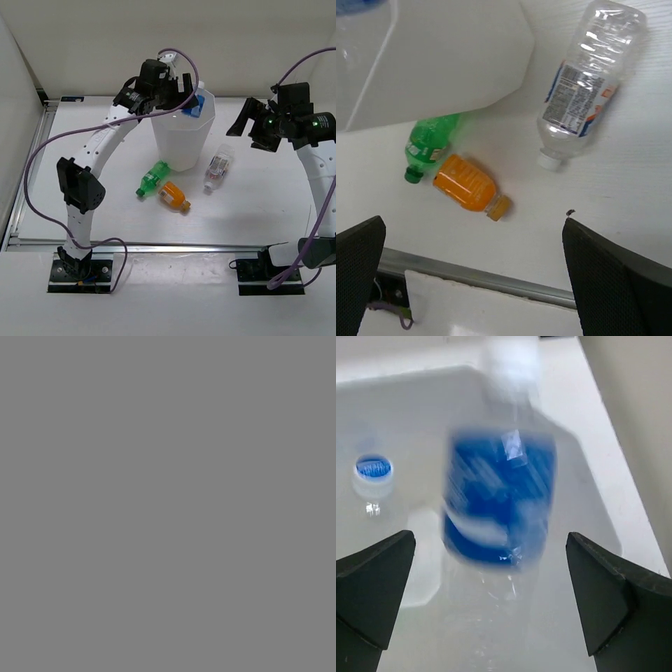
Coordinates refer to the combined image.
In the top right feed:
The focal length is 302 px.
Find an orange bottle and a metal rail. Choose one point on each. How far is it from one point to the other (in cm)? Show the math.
Orange bottle: pixel (466, 184), depth ≈ 44.7 cm
Metal rail: pixel (493, 280), depth ≈ 54.0 cm
Difference across the image ≈ 17.5 cm
Depth difference = 54.0 - 44.7 = 9.3 cm
Distance = √(difference across the image² + depth difference²) = √(17.5² + 9.3²) = 19.8 cm
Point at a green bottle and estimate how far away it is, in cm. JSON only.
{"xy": [426, 142], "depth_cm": 47.5}
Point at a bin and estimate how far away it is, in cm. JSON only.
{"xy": [431, 55], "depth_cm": 21.8}
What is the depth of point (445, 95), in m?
0.282
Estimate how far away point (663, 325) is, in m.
0.065
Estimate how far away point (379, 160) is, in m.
0.615
